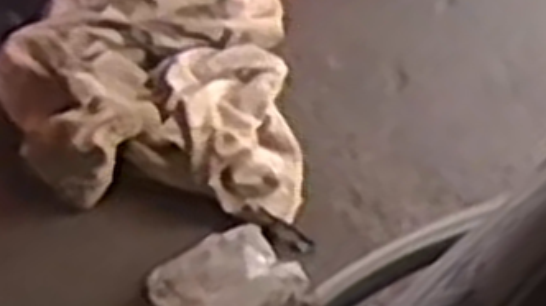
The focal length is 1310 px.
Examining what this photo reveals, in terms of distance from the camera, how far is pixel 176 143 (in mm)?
1252

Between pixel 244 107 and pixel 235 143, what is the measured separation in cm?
4.9

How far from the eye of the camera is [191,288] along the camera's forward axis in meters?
1.139

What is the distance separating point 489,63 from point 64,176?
445mm

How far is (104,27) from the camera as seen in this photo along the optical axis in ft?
4.209

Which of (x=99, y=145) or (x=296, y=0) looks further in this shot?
(x=296, y=0)

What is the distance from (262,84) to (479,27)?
253 millimetres

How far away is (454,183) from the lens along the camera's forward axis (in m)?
1.269

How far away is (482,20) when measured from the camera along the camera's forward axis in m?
1.395

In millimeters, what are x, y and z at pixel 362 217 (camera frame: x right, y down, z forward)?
(85, 61, 1250)

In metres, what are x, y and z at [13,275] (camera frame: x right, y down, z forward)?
(-0.231, 0.111, 1.211)

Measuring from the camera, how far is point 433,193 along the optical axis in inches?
49.86

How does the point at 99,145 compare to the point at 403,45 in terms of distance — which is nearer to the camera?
the point at 99,145

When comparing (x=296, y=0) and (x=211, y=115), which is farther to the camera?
(x=296, y=0)

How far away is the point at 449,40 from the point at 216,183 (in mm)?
319

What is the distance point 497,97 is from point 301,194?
0.239 metres

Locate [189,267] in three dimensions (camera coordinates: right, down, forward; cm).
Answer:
(-7.3, 10.1, 117.2)

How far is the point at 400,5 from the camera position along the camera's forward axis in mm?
1403

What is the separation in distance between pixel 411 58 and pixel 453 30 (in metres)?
0.065

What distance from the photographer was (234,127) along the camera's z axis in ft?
4.103

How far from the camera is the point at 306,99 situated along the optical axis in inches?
51.94
